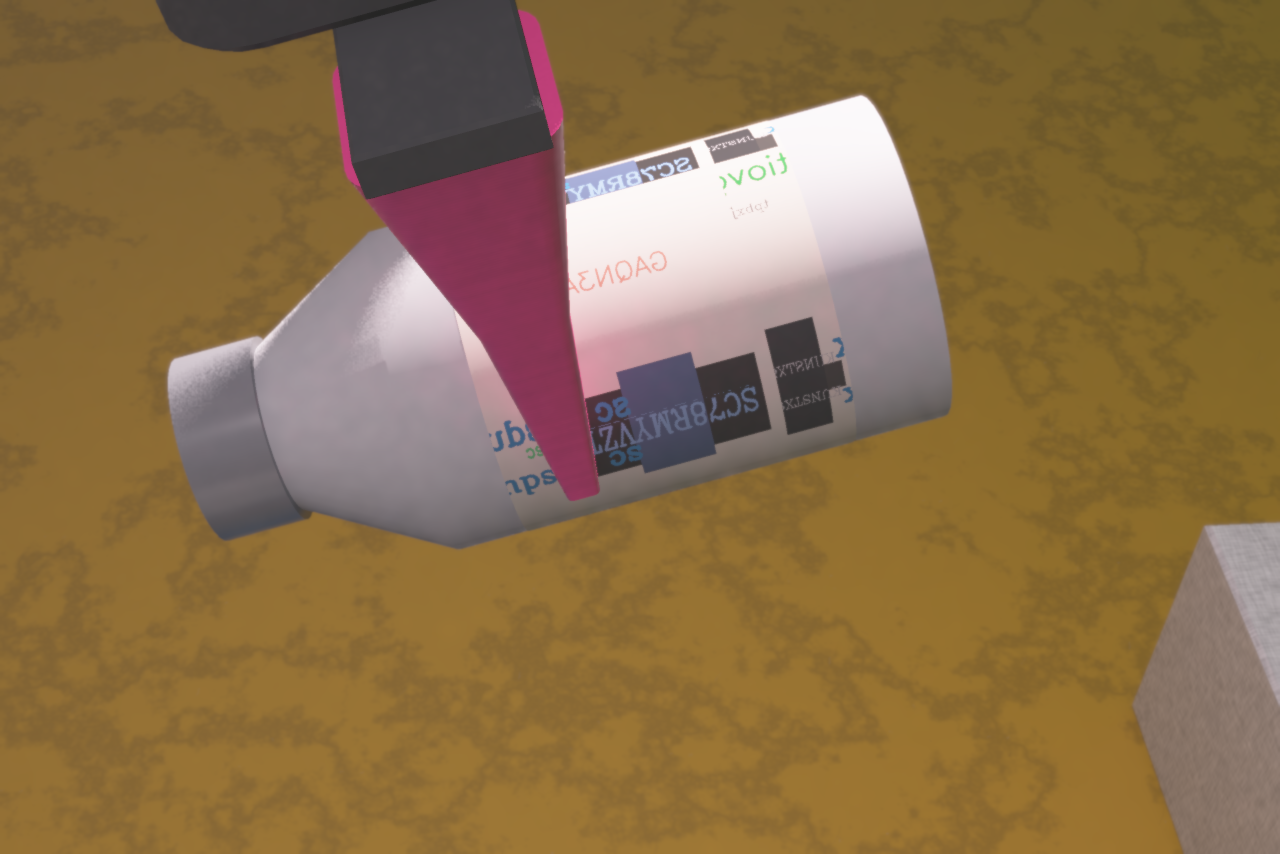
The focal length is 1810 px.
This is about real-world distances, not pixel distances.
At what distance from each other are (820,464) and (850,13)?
2.856ft

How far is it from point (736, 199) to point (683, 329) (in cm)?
2.1

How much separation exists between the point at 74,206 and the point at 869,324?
6.601 feet

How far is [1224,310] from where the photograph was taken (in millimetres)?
2094

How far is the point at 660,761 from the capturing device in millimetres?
1621

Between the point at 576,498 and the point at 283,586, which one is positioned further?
the point at 283,586

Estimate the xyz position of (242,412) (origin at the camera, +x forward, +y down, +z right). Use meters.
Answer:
(0.271, -0.002, -0.060)

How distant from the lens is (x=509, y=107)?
0.607ft

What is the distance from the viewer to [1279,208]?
2.235 metres

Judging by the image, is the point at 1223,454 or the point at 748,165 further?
the point at 1223,454

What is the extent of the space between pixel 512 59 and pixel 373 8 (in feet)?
0.058

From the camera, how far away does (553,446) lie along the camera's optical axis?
25.1 cm

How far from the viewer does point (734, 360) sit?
261 mm

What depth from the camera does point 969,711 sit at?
167.6 cm

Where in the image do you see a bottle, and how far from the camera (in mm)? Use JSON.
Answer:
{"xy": [677, 335], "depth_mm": 260}

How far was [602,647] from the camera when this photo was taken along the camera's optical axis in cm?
170.8

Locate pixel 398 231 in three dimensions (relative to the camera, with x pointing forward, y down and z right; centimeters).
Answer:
(20.0, -2.2, -2.7)
